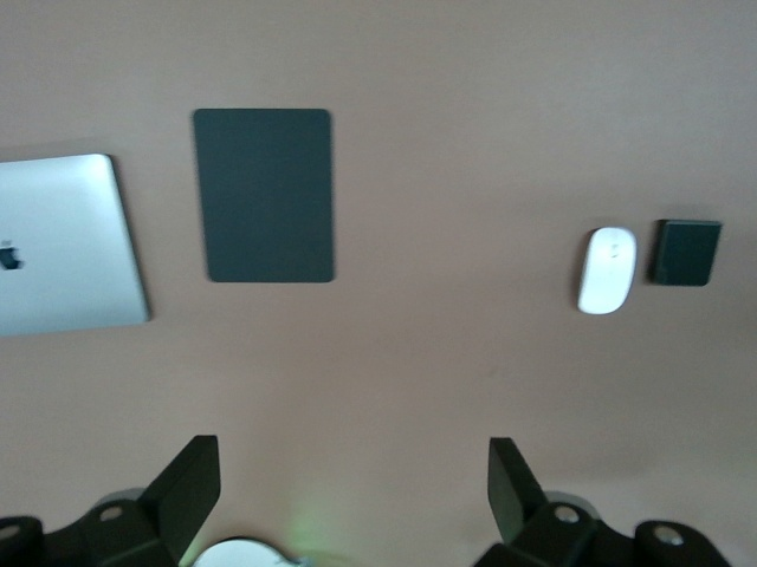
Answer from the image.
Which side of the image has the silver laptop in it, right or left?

left

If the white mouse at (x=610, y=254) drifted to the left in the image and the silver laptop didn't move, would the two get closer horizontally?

yes

